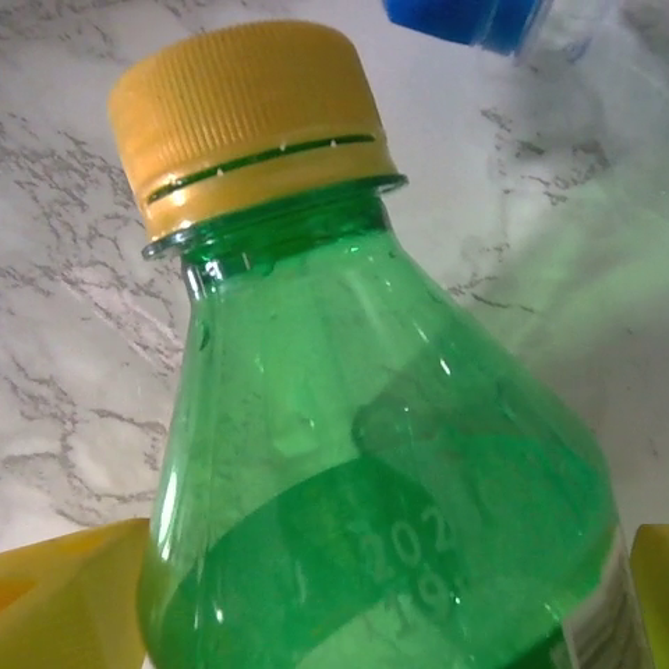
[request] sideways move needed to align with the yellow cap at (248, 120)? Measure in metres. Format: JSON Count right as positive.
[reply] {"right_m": -0.015}
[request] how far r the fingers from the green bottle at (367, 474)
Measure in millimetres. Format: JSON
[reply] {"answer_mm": 47}
